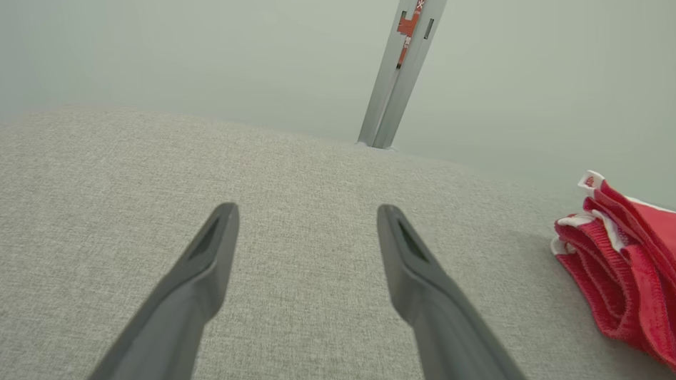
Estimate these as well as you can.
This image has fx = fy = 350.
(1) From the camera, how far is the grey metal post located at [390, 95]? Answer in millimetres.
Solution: I'd estimate 720 millimeters.
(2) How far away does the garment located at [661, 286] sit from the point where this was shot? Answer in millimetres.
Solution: 232 millimeters.
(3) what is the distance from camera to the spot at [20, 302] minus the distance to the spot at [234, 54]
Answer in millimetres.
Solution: That's about -481 millimeters.
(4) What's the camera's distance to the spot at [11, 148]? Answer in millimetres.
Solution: 274 millimeters from the camera.
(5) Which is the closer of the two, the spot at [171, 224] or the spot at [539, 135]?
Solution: Looks like the spot at [171, 224].
